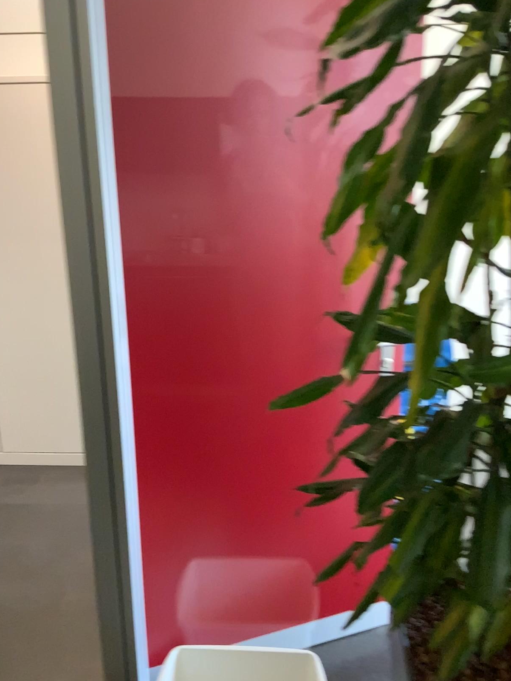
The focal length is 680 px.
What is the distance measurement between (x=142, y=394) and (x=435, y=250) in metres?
1.24

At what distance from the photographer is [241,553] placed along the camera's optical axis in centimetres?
207

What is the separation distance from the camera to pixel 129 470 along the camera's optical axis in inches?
72.2

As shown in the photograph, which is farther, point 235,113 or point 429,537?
point 235,113

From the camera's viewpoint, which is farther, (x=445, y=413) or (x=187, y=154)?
(x=187, y=154)

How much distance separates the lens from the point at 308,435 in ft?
6.72

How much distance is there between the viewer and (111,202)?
152 cm

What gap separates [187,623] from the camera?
6.77ft

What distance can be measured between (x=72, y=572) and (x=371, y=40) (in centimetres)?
235

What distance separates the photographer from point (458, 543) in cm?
100

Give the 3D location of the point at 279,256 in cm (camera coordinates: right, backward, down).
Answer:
(7, -186, -23)

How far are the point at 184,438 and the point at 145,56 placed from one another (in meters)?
0.99

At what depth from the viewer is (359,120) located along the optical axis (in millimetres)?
1845

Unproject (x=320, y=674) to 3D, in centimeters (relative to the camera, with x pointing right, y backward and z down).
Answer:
(19, -194, 97)

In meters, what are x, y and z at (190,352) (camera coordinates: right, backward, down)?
(-0.18, -1.83, 0.03)

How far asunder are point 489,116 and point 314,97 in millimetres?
1105

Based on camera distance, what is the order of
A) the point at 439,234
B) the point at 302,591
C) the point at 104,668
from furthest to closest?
the point at 302,591 > the point at 104,668 > the point at 439,234

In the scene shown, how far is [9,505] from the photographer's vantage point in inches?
123

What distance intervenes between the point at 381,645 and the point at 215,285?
134 cm

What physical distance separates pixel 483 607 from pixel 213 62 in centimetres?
134

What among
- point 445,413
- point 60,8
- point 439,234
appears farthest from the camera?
point 60,8

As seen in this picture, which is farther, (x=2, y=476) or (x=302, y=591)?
(x=2, y=476)

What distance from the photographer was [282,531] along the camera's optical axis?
210cm
